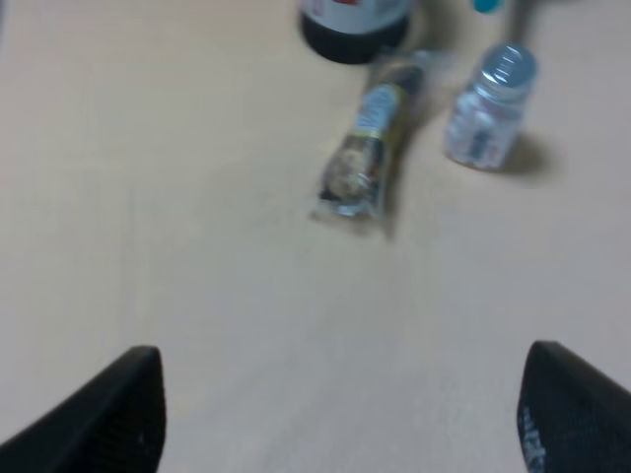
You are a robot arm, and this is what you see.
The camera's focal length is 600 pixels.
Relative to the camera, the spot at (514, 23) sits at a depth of 44.8 cm.
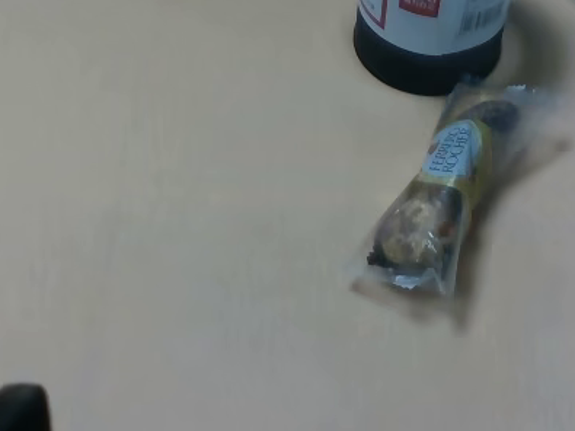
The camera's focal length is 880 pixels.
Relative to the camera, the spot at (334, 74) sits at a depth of 48.9 cm.
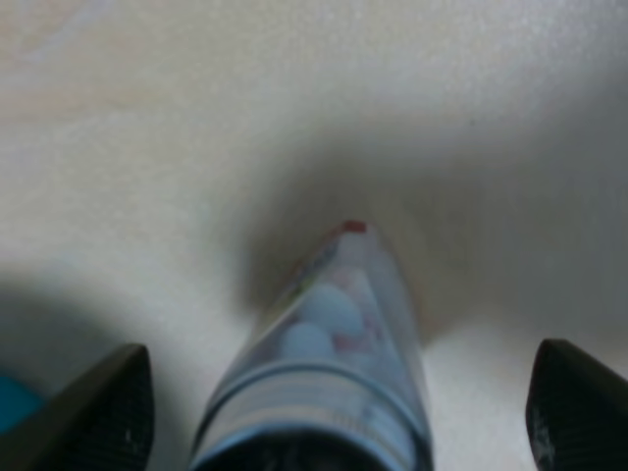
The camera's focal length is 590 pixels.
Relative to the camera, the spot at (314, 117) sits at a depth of 12.6 cm.
